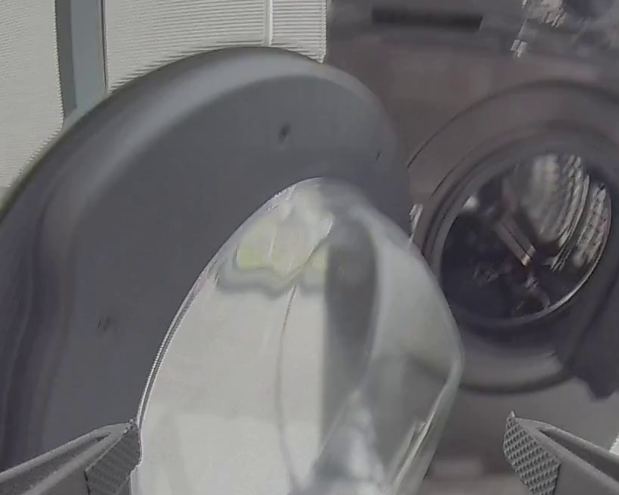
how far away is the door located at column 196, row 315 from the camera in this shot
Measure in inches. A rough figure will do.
7 inches
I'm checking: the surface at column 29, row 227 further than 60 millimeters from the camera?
yes
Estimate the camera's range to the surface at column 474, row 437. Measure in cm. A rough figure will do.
61 centimeters
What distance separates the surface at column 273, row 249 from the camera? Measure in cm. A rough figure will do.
23 centimeters
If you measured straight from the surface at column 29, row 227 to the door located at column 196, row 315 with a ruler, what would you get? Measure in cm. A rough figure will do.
9 centimeters
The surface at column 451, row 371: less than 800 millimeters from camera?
yes
